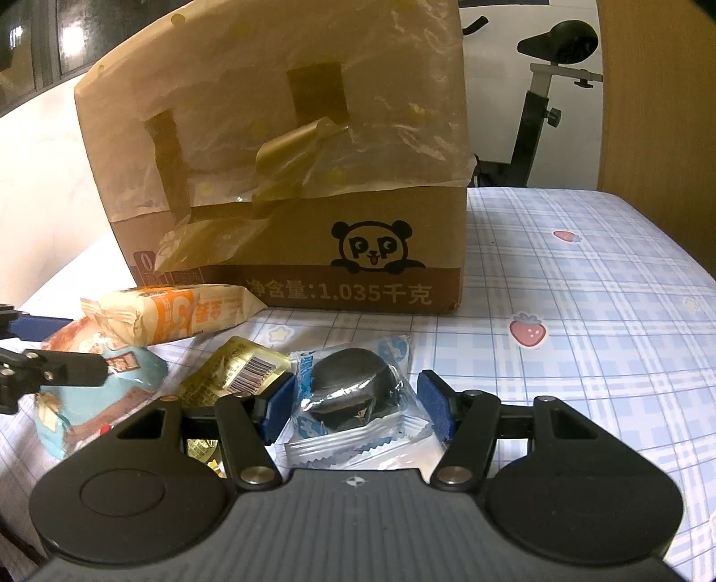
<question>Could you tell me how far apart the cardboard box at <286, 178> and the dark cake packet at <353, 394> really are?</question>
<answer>0.106 m</answer>
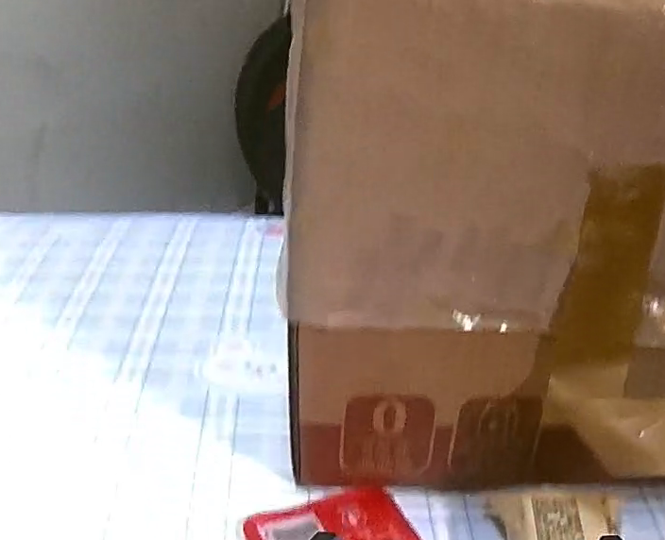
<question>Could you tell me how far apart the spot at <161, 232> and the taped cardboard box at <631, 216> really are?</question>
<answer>0.358 m</answer>
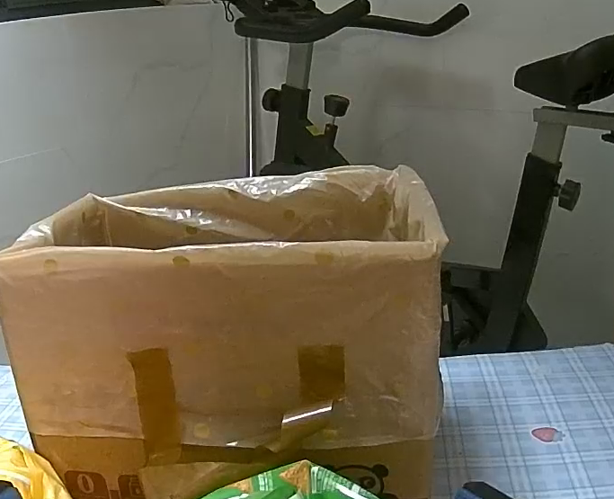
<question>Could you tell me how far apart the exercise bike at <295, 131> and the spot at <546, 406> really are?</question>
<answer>0.958 m</answer>
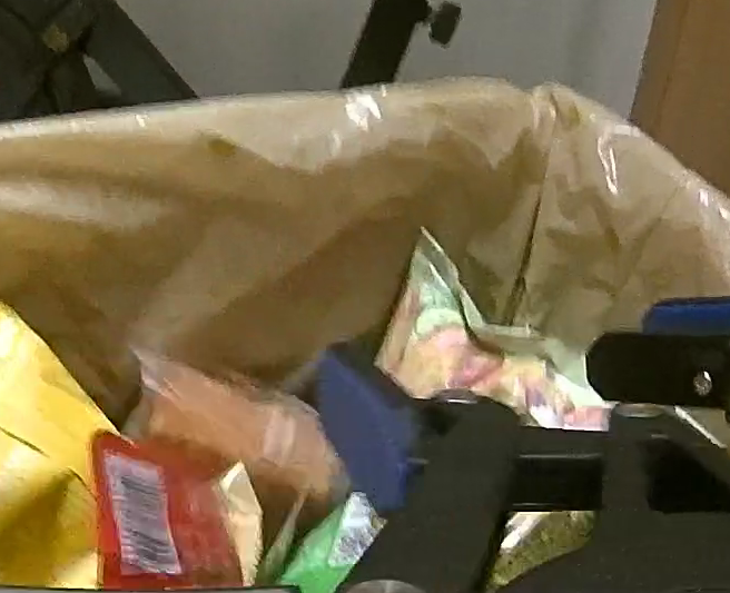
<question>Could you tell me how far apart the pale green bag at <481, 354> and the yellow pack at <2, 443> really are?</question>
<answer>0.182 m</answer>
